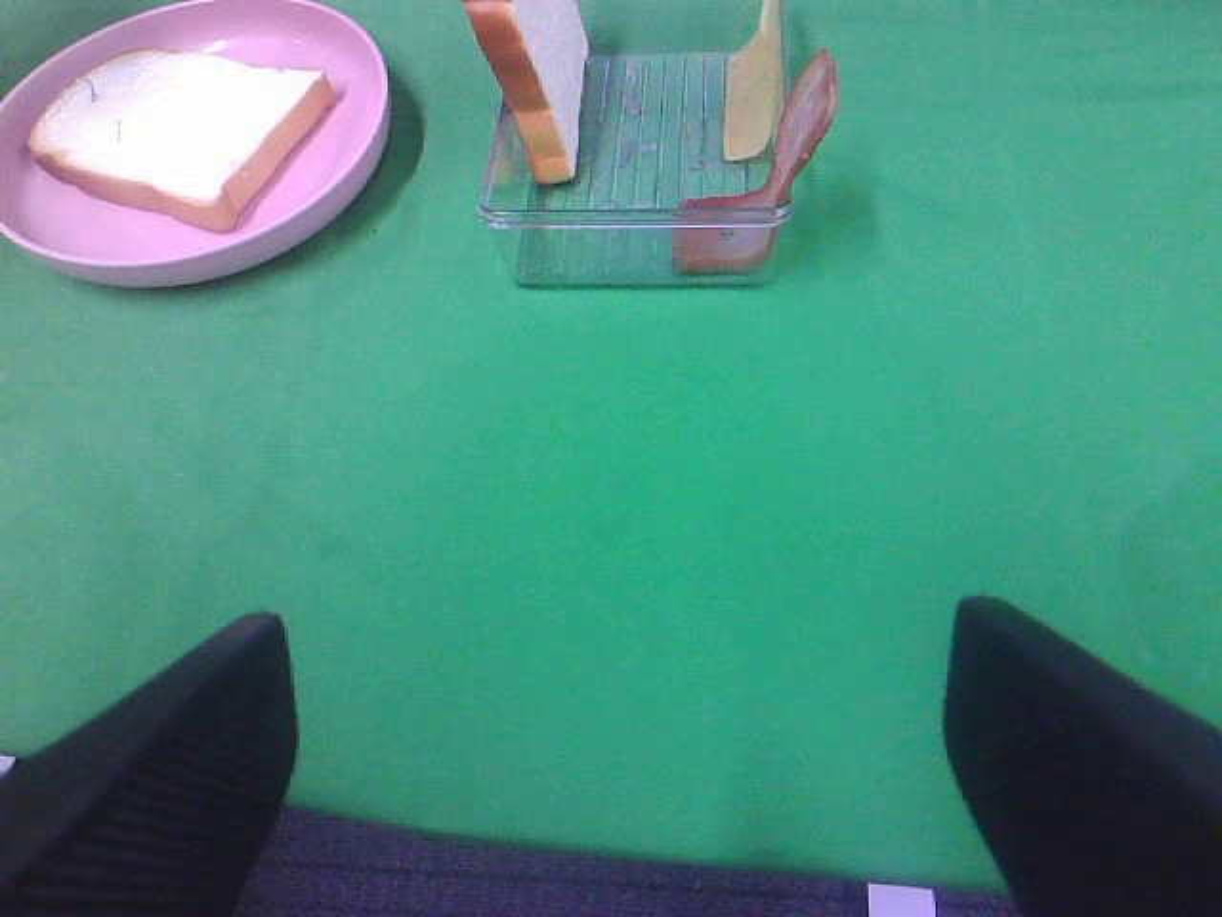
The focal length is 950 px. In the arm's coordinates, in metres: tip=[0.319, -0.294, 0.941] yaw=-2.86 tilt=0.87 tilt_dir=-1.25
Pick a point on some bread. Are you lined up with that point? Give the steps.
Bread: at (180, 134)
Spot straight below the gripper: (622, 842)
Gap right in the picture ≈ -0.213 m
Gap up in the picture ≈ 0.323 m
Picture right, in the arm's axes = (cos(yaw), sin(yaw)) = (cos(-2.86), sin(-2.86)) = (-0.961, -0.278)
Picture up, in the arm's axes = (-sin(yaw), cos(yaw)) = (0.278, -0.961)
Move = gap right × picture right + gap up × picture up = -0.213 × (-0.961, -0.278) + 0.323 × (0.278, -0.961) = (0.294, -0.251) m
Target = tip + move = (0.319, -0.294) + (0.294, -0.251) = (0.613, -0.545) m
Length of the move = √(0.294² + (-0.251)²) = 0.387 m
Lined up (within 0.02 m)? 0.387 ≥ 0.02, so no
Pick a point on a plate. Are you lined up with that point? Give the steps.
Plate: at (96, 239)
Spot straight below the gripper: (622, 842)
Gap right in the picture ≈ -0.252 m
Gap up in the picture ≈ 0.274 m
Picture right, in the arm's axes = (cos(yaw), sin(yaw)) = (cos(-2.86), sin(-2.86)) = (-0.961, -0.278)
Picture up, in the arm's axes = (-sin(yaw), cos(yaw)) = (0.278, -0.961)
Move = gap right × picture right + gap up × picture up = -0.252 × (-0.961, -0.278) + 0.274 × (0.278, -0.961) = (0.318, -0.193) m
Target = tip + move = (0.319, -0.294) + (0.318, -0.193) = (0.637, -0.487) m
Length of the move = √(0.318² + (-0.193)²) = 0.372 m
Lined up (within 0.02 m)? 0.372 ≥ 0.02, so no
